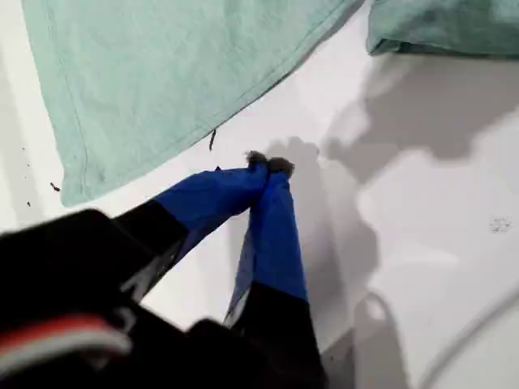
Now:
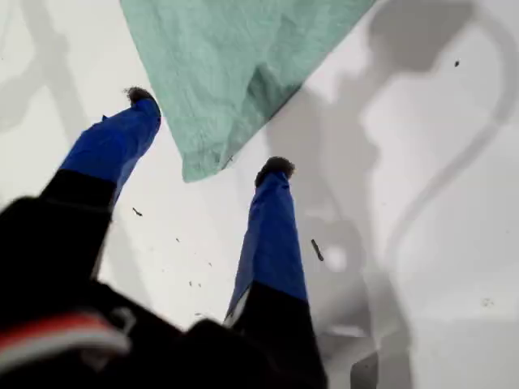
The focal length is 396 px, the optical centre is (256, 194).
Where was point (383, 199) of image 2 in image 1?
[320, 102]
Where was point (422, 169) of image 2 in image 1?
[362, 46]
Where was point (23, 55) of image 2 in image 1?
out of view
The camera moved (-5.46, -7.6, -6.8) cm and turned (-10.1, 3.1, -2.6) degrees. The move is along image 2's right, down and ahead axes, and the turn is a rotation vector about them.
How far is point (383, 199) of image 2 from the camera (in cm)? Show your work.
Same point in image 1: (320, 102)
Lens distortion: small
With the camera's turn undone = (320, 102) rotated by (10.1, -3.1, 2.6) degrees = (307, 28)
Parallax in y = 28 - 199 = -171 px
Pixels from centre = 28 - 194 = -166 px
Depth = (focal length * move down - pixels from centre * move ahead) / parallax = (396 * (-7.6) - (-166) * (-6.8)) / (-171) = (-3009.6 - 1128.8) / (-171) = -4138.4 / (-171) = 24.2 cm
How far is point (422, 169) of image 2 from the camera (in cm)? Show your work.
Same point in image 1: (362, 46)
Lens distortion: small
With the camera's turn undone = (362, 46) rotated by (10.1, -3.1, 2.6) degrees = (356, -32)
Parallax in y = -32 - 169 = -201 px
Pixels from centre = -32 - 194 = -226 px
Depth = (focal length * move down - pixels from centre * move ahead) / parallax = (396 * (-7.6) - (-226) * (-6.8)) / (-201) = (-3009.6 - 1536.8) / (-201) = -4546.4 / (-201) = 22.6 cm
